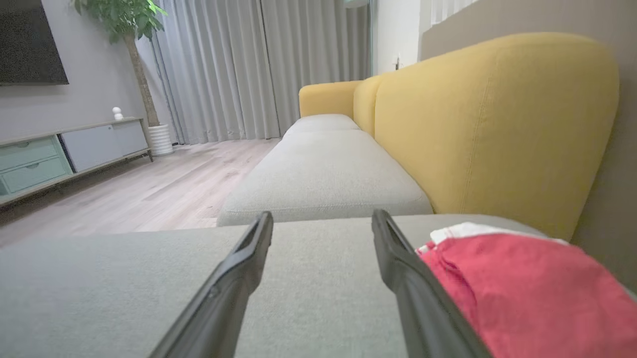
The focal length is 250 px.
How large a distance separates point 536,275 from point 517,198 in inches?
16.74

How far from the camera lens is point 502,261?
0.198 m

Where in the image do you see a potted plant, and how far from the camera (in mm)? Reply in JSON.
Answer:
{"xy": [134, 30], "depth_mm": 2543}

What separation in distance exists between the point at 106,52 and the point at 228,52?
1.357m

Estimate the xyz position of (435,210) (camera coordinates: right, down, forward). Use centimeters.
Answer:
(29.7, 2.9, 62.3)

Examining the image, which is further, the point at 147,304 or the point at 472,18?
the point at 472,18

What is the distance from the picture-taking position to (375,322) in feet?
0.761

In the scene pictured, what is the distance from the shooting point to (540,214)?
20.72 inches

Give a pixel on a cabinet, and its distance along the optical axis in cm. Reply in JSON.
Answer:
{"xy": [65, 154], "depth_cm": 181.6}

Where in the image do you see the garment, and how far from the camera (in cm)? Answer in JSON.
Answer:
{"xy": [527, 294], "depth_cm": 17.1}

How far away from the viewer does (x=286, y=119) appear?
11.692ft

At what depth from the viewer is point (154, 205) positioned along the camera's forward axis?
5.110 feet

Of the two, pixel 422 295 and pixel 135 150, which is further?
pixel 135 150

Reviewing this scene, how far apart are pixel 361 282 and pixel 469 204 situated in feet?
1.300

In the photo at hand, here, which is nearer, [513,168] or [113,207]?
[513,168]

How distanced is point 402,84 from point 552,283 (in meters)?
0.922

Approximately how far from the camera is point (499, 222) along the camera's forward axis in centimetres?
42.6

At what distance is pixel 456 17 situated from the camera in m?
1.079

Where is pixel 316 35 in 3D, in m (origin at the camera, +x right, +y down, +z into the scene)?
(-0.029, -2.131, 3.154)

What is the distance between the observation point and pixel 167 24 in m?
3.131
